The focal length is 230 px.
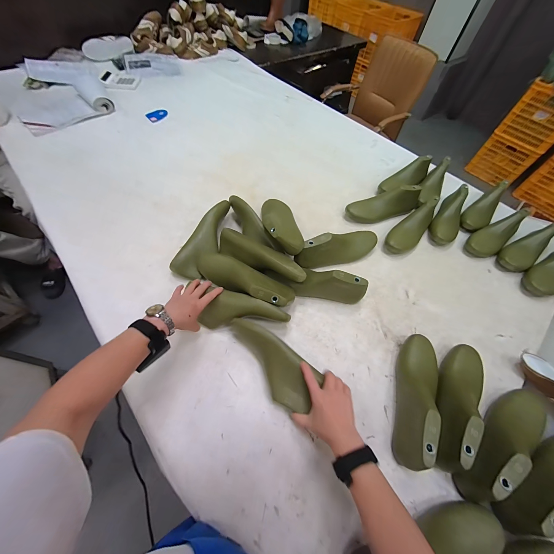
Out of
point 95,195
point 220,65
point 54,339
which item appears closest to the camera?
point 95,195

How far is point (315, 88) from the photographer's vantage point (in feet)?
6.242

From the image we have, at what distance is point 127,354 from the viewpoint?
0.360m

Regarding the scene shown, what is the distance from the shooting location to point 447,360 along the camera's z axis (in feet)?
1.802

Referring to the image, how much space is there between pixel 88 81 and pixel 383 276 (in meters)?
1.524

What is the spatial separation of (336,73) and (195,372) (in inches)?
92.21

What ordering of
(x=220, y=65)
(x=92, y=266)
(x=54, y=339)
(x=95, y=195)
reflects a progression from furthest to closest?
(x=220, y=65), (x=54, y=339), (x=95, y=195), (x=92, y=266)

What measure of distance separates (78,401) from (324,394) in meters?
0.373

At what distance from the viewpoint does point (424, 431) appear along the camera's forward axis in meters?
0.417

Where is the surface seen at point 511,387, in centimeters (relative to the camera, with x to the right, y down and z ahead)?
(54.2, 25.6, 54.1)

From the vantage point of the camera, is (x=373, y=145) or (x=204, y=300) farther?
(x=373, y=145)

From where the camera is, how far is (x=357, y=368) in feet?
1.808

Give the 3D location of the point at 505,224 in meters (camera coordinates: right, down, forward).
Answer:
(0.739, -0.170, 0.760)

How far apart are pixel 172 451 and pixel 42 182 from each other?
892 mm

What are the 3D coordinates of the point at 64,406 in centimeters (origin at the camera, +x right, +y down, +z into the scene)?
(-26.0, 15.8, 28.7)

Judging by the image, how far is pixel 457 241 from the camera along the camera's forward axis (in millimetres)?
775

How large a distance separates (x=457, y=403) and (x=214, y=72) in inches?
72.77

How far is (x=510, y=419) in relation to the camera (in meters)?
0.496

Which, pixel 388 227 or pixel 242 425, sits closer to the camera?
pixel 242 425

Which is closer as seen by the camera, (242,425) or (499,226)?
(242,425)

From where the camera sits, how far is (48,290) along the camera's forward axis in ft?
4.304

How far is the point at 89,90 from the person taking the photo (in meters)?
1.067

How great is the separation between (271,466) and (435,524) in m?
0.300
